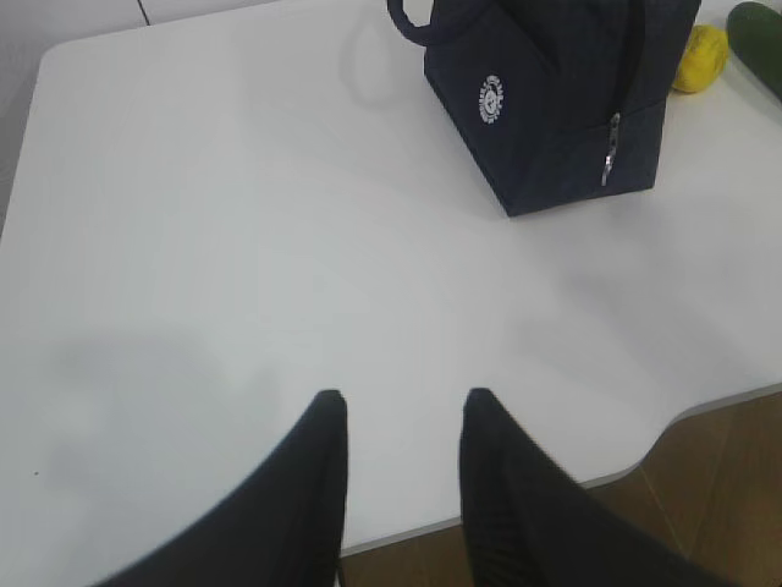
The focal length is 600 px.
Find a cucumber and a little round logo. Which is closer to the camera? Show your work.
Cucumber: pixel (758, 37), depth ≈ 52.9 cm
Little round logo: pixel (491, 99), depth ≈ 45.0 cm
Depths: 45.0 < 52.9
Closer: little round logo
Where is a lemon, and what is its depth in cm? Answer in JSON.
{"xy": [699, 59], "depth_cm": 51.0}
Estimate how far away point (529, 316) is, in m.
0.407
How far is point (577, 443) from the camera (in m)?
0.352
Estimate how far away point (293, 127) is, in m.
0.547
